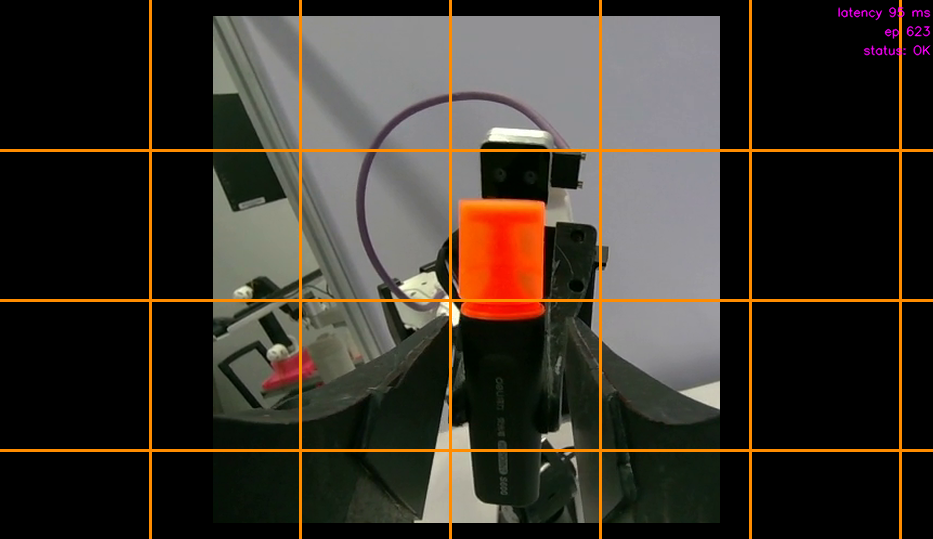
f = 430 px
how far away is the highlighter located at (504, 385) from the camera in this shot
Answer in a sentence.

From the viewpoint of this photo, the highlighter located at (504, 385) is 0.139 metres away.

